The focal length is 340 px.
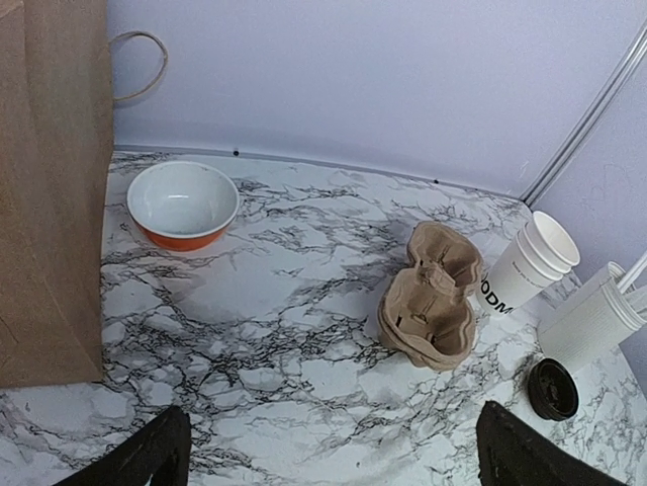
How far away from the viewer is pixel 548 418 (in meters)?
0.341

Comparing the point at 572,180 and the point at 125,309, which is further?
the point at 572,180

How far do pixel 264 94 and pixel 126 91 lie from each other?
201 mm

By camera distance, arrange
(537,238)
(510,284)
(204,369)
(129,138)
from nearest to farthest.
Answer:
(204,369), (537,238), (510,284), (129,138)

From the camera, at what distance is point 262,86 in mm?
446

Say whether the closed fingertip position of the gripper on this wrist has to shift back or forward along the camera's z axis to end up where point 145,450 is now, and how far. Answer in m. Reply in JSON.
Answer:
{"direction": "back", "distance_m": 0.026}

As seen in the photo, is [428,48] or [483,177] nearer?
[428,48]

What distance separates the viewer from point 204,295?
12.59 inches

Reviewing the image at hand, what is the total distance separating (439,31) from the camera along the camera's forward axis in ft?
1.430

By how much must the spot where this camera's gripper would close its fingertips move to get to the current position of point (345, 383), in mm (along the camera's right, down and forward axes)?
(14, 74, 216)

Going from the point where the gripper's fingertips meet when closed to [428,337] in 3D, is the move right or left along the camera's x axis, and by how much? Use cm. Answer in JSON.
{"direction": "right", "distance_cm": 10.8}

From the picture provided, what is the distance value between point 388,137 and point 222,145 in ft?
0.936

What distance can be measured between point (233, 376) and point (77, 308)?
0.472ft

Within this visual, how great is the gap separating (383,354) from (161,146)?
0.429m

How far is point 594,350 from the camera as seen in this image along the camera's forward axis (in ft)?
1.208

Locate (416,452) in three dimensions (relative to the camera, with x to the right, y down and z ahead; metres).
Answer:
(0.082, 0.192, 0.279)

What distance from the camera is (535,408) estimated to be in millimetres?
350

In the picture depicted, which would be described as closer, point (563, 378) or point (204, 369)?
point (204, 369)

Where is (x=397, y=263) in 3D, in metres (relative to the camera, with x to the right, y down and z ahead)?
(0.091, 0.019, 0.449)

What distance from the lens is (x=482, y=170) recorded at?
0.708 m

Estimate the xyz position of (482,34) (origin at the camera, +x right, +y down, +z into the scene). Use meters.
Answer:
(0.253, -0.354, 0.448)

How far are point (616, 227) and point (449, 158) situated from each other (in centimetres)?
45.0

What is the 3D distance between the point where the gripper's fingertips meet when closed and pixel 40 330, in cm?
18.6

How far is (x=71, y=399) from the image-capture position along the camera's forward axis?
0.672 feet

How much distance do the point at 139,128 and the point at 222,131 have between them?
130 millimetres

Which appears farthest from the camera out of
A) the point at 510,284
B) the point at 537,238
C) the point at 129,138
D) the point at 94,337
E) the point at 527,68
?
the point at 527,68

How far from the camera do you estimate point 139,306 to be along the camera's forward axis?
0.933ft
